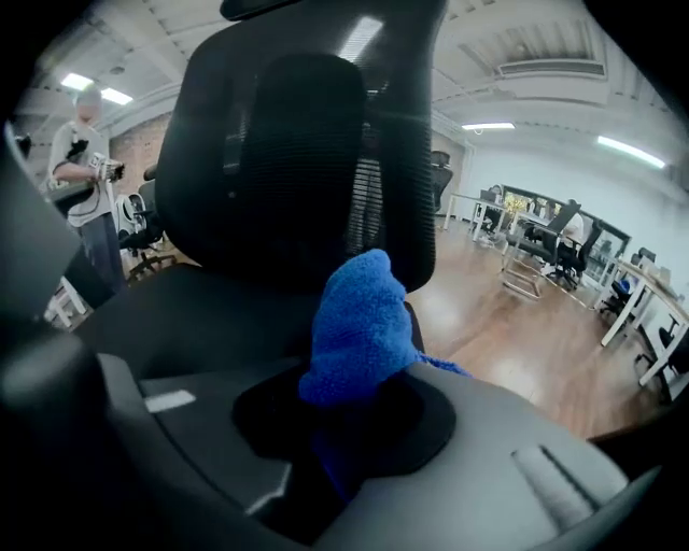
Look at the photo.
The point at column 450, row 174 appears at a camera distance of 1.6 metres.
